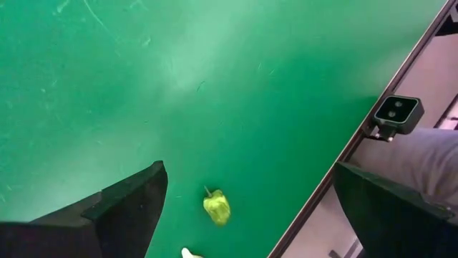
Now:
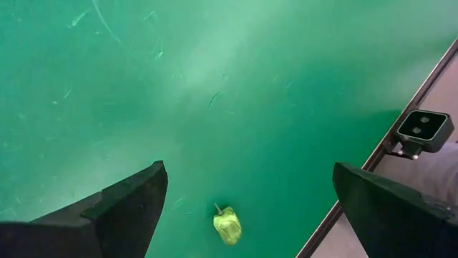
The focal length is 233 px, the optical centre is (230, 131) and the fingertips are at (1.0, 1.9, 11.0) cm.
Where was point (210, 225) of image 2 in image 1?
[200, 206]
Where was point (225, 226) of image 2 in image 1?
[215, 208]
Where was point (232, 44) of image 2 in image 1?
[218, 34]
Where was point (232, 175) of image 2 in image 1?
[220, 160]
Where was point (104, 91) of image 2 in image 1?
[92, 79]
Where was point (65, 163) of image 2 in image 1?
[55, 153]
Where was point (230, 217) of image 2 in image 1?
[219, 199]
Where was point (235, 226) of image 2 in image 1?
[224, 207]
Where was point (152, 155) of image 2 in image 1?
[142, 144]
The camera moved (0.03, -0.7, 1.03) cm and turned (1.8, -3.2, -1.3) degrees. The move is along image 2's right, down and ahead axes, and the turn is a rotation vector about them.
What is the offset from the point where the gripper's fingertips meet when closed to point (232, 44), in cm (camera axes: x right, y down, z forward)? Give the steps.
In image 1: (218, 34)
Lens distortion: small
Corrected for the turn = (218, 34) rotated by (-1.8, 3.2, 1.3) degrees = (233, 42)
Shift in y = 42 − 44 = -2 px, too small to triangulate
Estimated depth ≈ 22.5 cm
Right of the camera = (x − centre x) × depth / focal length = (232 − 230) × 22.5 / 233 = 0.2 cm
Down from the camera = (y − centre y) × depth / focal length = (44 − 131) × 22.5 / 233 = -8.4 cm
Offset = (right, down, depth) − fingertips = (0.2, -8.4, 22.5) − (1.0, 1.9, 11.0) = (-0.8, -10.3, 11.5) cm
Is that point where the fingertips would close? no
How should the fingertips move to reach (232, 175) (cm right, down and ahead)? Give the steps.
In image 1: (220, 160)
Lens distortion: small
Corrected for the turn = (220, 160) rotated by (-1.8, 3.2, 1.3) degrees = (232, 167)
Shift in y = 167 − 175 = -8 px, too small to triangulate
Estimated depth ≈ 25.3 cm
Right of the camera ≈ 0.1 cm
Down from the camera ≈ 4.9 cm
Offset = (right, down, depth) − fingertips = (0.1, 4.9, 25.3) − (1.0, 1.9, 11.0) = (-0.9, 3.0, 14.3) cm
Is that point where the fingertips would close? no
